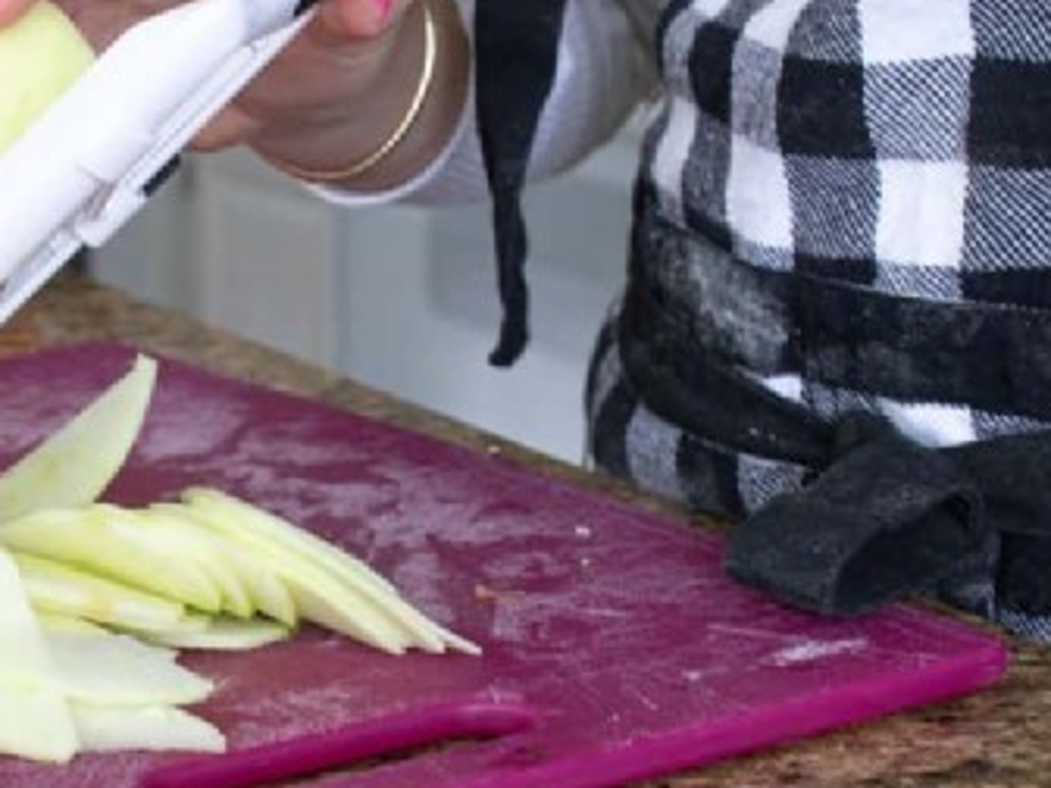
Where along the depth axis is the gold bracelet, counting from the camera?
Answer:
115.2 centimeters
